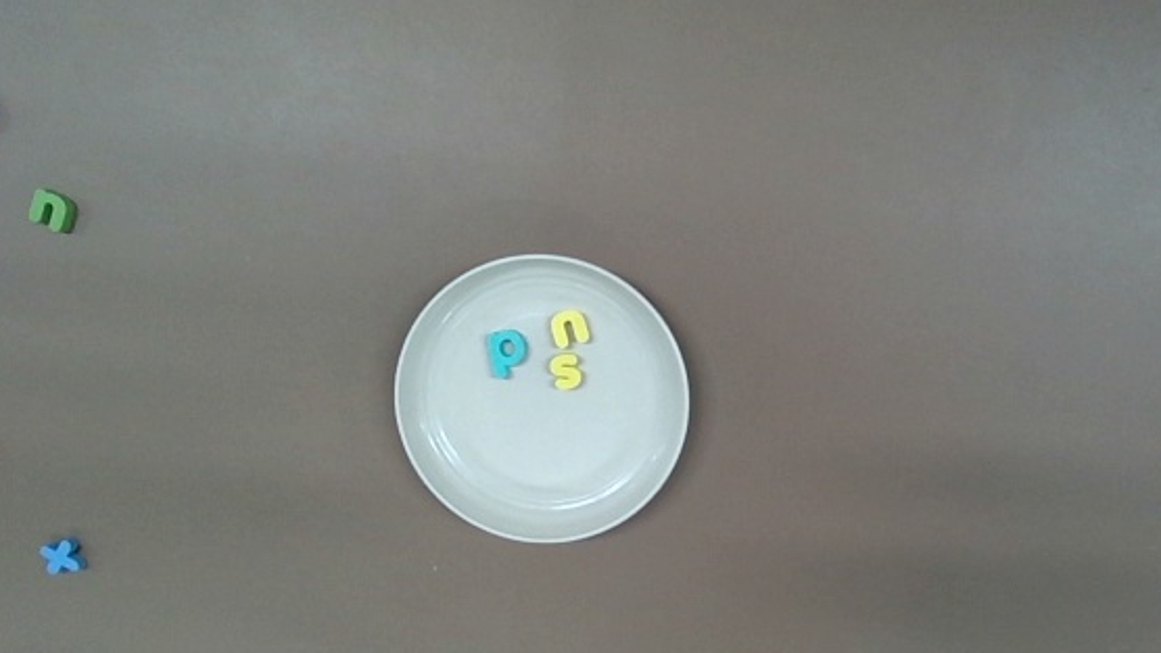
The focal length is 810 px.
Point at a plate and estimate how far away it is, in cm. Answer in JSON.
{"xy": [539, 382], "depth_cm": 56.2}
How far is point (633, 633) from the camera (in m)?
0.60
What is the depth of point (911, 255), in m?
0.55
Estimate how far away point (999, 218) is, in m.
0.54
